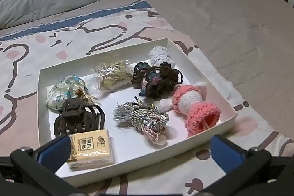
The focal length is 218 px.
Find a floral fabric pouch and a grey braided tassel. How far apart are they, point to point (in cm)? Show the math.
Floral fabric pouch: pixel (65, 93), depth ~ 41.0 cm
Grey braided tassel: pixel (142, 118), depth ~ 35.8 cm
Offset in the image plane ~ 15.6 cm
Depth offset = 41.0 - 35.8 = 5.2 cm
Straight-line distance = sqrt(offset in the image plane**2 + depth offset**2) = sqrt(15.6**2 + 5.2**2) = 16.4 cm
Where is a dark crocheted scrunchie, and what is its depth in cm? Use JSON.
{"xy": [158, 80], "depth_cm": 40.9}
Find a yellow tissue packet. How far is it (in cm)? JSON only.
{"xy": [91, 149], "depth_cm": 32.1}
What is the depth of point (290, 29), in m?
0.681
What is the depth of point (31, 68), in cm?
52.5
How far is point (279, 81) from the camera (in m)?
0.484
